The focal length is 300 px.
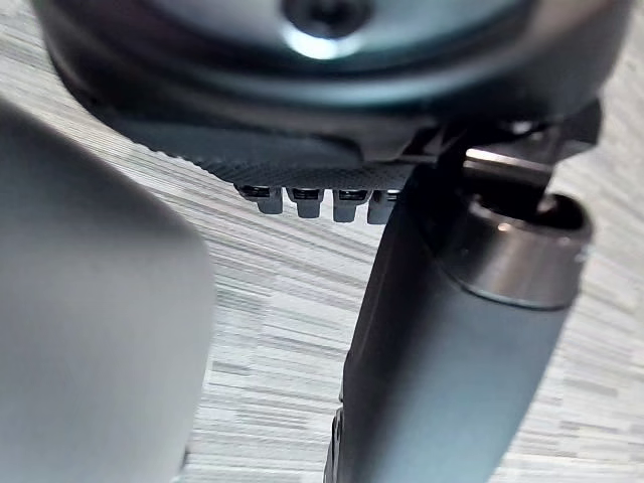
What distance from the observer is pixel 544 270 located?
44 mm

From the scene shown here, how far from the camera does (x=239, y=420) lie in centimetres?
52.8

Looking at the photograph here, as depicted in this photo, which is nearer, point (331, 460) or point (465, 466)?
point (465, 466)

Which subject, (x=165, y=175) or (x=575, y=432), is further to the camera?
(x=575, y=432)

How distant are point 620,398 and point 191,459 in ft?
4.569

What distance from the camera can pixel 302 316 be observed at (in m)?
0.587

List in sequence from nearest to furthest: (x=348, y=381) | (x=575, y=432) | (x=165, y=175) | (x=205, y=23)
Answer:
(x=205, y=23), (x=348, y=381), (x=165, y=175), (x=575, y=432)

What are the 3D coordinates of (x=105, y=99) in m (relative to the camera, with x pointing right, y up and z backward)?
(-0.040, 0.028, -0.053)

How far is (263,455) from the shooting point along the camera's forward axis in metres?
0.541

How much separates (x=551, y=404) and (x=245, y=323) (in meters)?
0.928

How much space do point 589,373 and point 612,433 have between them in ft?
0.897

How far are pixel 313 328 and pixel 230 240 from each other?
0.231 m

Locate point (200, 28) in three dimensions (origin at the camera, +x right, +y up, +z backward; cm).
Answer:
(-1.9, 3.3, -4.3)

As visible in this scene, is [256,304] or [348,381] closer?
[348,381]

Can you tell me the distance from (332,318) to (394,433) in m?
0.560

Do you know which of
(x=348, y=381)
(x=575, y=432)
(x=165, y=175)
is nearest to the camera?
(x=348, y=381)

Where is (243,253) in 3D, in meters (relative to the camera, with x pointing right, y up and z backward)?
(-0.166, 0.008, -0.546)

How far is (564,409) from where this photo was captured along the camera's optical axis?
2.963 ft

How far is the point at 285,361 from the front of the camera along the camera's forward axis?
568mm

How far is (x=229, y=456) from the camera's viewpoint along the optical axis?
51.7 centimetres

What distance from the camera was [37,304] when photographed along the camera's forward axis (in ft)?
0.495

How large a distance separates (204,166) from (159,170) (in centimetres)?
51.4

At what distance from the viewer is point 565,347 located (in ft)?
3.020
